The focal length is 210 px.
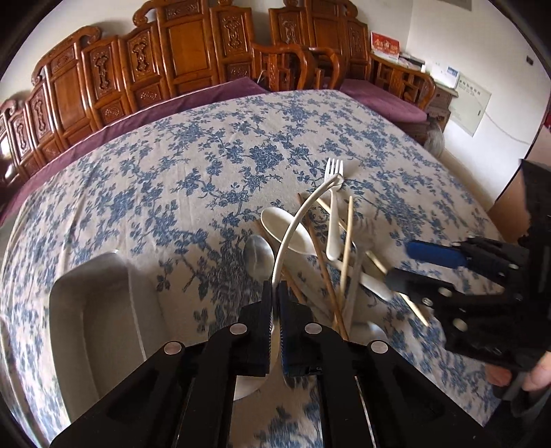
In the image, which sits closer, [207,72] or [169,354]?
[169,354]

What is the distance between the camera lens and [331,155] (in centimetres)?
31.3

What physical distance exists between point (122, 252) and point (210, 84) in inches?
41.55

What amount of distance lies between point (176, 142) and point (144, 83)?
839 millimetres

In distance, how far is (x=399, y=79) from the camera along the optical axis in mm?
859

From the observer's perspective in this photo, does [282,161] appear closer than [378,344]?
No

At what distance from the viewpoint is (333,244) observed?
0.692ft

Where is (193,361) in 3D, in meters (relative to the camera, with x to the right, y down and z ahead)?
(-0.032, 0.050, 0.068)

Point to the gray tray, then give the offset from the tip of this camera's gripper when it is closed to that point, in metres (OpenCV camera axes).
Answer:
(103,310), offset (-0.189, 0.049, 0.035)

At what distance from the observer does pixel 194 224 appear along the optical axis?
0.234 m

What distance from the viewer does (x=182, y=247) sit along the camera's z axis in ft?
0.708

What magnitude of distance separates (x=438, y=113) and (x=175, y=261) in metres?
1.778

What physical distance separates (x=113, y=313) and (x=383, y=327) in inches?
10.87

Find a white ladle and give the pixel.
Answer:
(296, 221)

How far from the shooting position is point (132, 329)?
16.0cm

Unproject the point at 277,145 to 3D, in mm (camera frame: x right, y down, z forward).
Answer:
(3, -147, 327)

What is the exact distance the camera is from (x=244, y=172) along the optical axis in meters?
0.286

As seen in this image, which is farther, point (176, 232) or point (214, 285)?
point (176, 232)

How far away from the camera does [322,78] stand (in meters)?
0.661
